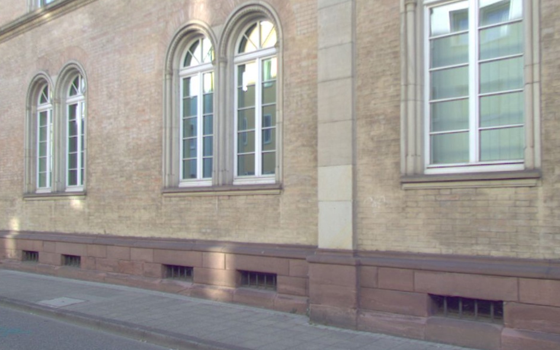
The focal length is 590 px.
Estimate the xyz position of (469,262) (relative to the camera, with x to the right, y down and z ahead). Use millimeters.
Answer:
(2034, 913, 6412)

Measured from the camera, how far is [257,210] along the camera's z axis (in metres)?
8.88

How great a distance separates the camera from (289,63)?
858cm

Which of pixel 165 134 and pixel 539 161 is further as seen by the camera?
pixel 165 134

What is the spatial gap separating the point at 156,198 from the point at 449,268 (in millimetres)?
5755

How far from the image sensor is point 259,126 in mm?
9226

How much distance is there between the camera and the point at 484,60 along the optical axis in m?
6.67

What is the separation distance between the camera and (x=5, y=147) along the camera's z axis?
14.7m

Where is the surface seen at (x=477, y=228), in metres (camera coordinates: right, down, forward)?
(2.09, 0.56, 6.37)

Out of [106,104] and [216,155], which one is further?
[106,104]

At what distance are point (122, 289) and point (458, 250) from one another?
652 cm

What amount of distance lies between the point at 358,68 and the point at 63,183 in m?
8.17

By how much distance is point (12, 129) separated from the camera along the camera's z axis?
14.4 m

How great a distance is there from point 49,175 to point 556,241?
11.2 meters

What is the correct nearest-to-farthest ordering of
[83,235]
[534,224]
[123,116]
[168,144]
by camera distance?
[534,224] < [168,144] < [123,116] < [83,235]

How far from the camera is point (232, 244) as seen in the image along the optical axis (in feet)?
30.0

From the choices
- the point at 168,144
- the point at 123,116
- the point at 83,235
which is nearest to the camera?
the point at 168,144

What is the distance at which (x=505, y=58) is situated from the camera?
6.55 meters

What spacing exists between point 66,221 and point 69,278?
3.91ft

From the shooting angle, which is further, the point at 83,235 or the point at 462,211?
the point at 83,235

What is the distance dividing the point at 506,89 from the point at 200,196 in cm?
495

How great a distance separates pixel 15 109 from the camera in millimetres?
14300

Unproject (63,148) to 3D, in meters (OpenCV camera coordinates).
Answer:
(-4.83, -0.56, 13.02)
